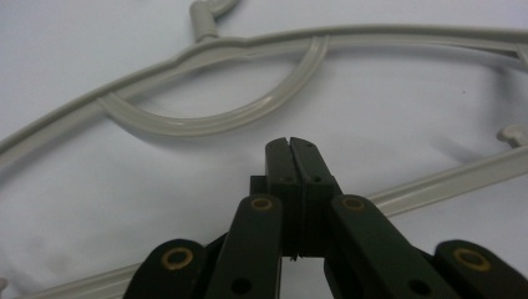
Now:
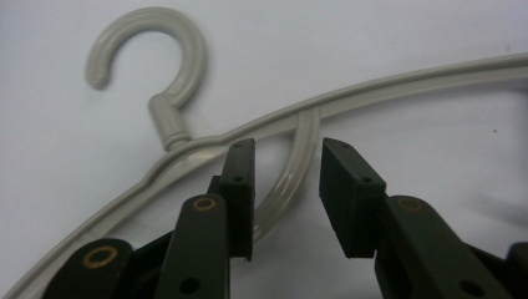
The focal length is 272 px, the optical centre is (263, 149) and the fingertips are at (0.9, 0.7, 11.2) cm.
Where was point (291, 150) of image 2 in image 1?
[292, 73]
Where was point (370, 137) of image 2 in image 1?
[362, 75]
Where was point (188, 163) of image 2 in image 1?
[212, 57]
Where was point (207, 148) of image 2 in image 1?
[232, 48]
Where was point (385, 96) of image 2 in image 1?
[383, 40]
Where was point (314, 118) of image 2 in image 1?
[323, 46]
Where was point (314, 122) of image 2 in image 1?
[322, 50]
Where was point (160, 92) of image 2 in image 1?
[203, 1]
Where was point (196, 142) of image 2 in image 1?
[223, 40]
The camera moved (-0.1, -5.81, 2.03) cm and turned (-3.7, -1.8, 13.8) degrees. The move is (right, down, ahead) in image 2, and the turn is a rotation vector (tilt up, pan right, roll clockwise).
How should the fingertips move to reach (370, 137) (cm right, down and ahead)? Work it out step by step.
In image 1: (362, 75)
Lens distortion: small
Without the rotation = (362, 75) rotated by (3.7, 1.8, -13.8) degrees = (351, 32)
Disparity in y = 32 - 137 = -105 px
Pixels from centre = 32 - 149 = -117 px
Depth = (focal length * move down - pixels from centre * move ahead) / disparity = (272 * (-5.81) - (-117) * 2.03) / (-105) = (-1580.32 - (-237.51)) / (-105) = -1342.81 / (-105) = 12.8 cm
Right of the camera = (x - centre x) * depth / focal length = (370 - 263) * 12.8 / 272 = 5.0 cm
Down from the camera = (y - centre y) * depth / focal length = (137 - 149) * 12.8 / 272 = -0.6 cm
From the fingertips = (right, down, depth) - fingertips = (5.0, -0.6, 12.8) - (0.9, 0.7, 11.2) = (4.1, -1.3, 1.6) cm
If I closed now, would that point be between the fingertips? no
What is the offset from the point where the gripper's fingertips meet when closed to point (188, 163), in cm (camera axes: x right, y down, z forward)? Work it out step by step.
In image 1: (212, 57)
Lens distortion: small
Without the rotation = (212, 57) rotated by (3.7, 1.8, -13.8) degrees = (197, 52)
Disparity in y = 52 - 163 = -111 px
Pixels from centre = 52 - 149 = -97 px
Depth = (focal length * move down - pixels from centre * move ahead) / disparity = (272 * (-5.81) - (-97) * 2.03) / (-111) = (-1580.32 - (-196.91)) / (-111) = -1383.41 / (-111) = 12.5 cm
Right of the camera = (x - centre x) * depth / focal length = (188 - 263) * 12.5 / 272 = -3.4 cm
Down from the camera = (y - centre y) * depth / focal length = (163 - 149) * 12.5 / 272 = 0.6 cm
From the fingertips = (right, down, depth) - fingertips = (-3.4, 0.6, 12.5) - (0.9, 0.7, 11.2) = (-4.3, -0.1, 1.3) cm
If I closed now, would that point be between the fingertips? maybe
